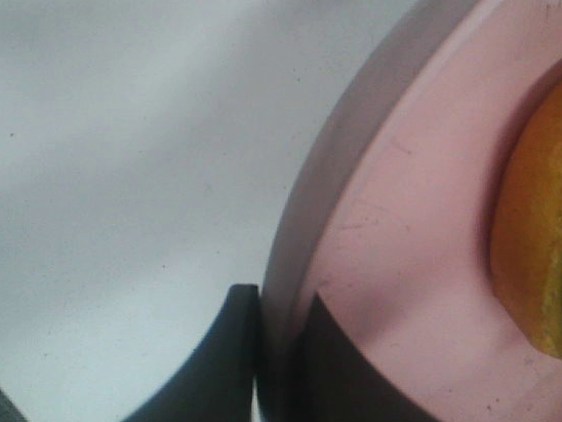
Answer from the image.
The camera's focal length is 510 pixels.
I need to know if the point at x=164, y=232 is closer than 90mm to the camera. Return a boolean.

false

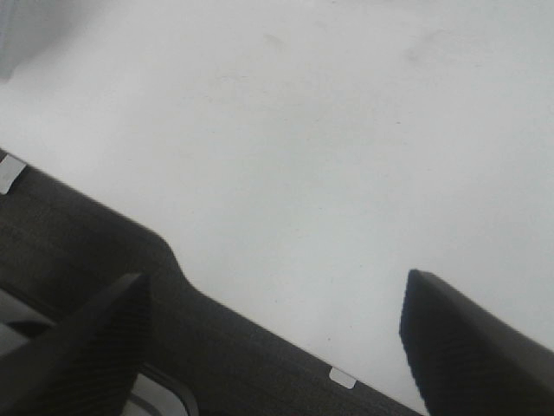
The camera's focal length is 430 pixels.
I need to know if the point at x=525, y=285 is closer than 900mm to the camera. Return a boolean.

true

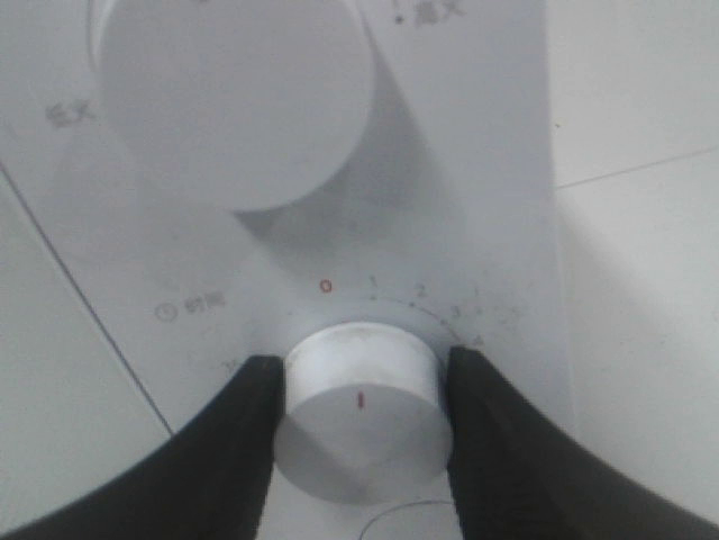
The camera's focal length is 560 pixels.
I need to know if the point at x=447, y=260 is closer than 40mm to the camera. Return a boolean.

false

